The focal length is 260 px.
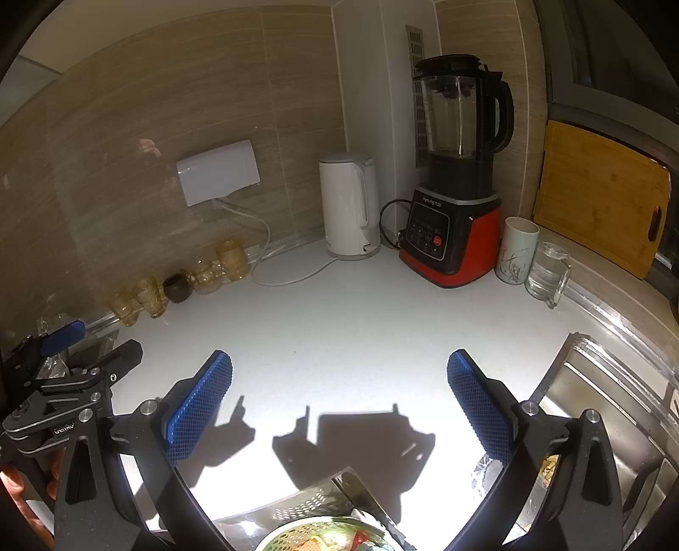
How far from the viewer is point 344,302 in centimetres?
53.9

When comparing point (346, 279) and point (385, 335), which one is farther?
point (346, 279)

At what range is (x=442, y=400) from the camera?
333 mm

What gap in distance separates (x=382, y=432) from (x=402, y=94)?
66.8cm

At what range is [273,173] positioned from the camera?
63.5 centimetres

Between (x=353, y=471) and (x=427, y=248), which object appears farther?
(x=427, y=248)

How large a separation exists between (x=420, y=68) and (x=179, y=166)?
560 millimetres

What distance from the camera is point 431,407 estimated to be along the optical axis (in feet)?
1.075

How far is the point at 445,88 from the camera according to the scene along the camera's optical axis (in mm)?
376

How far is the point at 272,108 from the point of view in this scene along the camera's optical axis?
545 mm

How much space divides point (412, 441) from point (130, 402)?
0.505m

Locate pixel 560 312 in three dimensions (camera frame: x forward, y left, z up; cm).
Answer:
(41.9, -48.9, -7.1)

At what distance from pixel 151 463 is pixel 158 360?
529 millimetres

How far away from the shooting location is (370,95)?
1.723 feet

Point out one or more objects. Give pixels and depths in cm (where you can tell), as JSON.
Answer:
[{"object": "steel sink", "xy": [594, 394]}, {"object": "glass mug", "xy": [548, 269]}, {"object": "wooden cutting board", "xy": [603, 199]}, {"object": "perforated metal strainer", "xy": [283, 538]}, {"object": "white cup", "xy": [516, 250], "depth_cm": 46.7}]

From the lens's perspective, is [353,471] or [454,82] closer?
[353,471]

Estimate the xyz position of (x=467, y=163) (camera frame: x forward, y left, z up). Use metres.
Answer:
(0.423, -0.248, 0.223)

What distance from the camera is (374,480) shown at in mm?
252
